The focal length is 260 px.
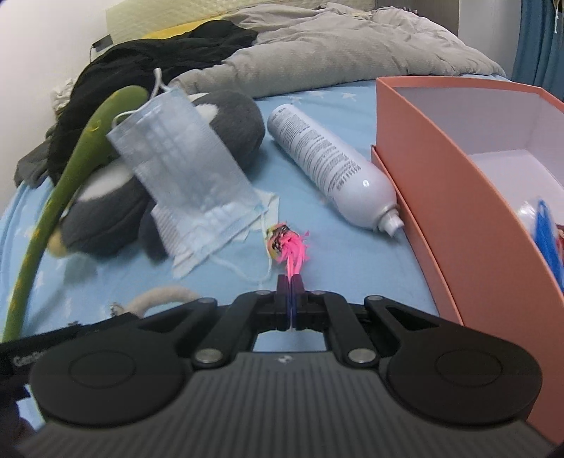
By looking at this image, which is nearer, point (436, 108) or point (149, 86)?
point (436, 108)

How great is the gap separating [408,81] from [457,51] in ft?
2.013

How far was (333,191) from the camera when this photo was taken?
0.819 ft

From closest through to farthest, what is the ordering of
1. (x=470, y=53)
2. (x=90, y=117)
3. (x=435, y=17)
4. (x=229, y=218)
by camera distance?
(x=229, y=218) → (x=90, y=117) → (x=470, y=53) → (x=435, y=17)

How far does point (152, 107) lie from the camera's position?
0.755 ft

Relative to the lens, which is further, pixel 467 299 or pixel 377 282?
pixel 377 282

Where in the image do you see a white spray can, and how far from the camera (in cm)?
[328,159], 25.8 cm

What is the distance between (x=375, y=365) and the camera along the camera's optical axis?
2.09 inches

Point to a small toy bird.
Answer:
[280,240]

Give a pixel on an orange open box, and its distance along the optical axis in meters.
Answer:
(441, 169), 0.157 meters

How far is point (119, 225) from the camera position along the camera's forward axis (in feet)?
0.791

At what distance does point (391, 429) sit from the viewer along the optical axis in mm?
33

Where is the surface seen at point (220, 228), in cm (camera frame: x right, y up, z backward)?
(-7.1, -1.0, -27.2)

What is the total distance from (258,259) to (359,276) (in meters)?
0.096

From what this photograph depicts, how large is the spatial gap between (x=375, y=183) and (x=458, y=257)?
103 millimetres

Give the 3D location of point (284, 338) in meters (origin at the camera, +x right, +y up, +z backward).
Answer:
(-0.001, -0.093, -0.188)

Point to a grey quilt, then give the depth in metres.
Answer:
(353, 46), 0.430 metres

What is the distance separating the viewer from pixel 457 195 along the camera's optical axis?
0.466ft

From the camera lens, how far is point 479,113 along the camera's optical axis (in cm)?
25.2

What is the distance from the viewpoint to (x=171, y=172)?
0.825 ft

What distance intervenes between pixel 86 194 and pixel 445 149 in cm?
34.2
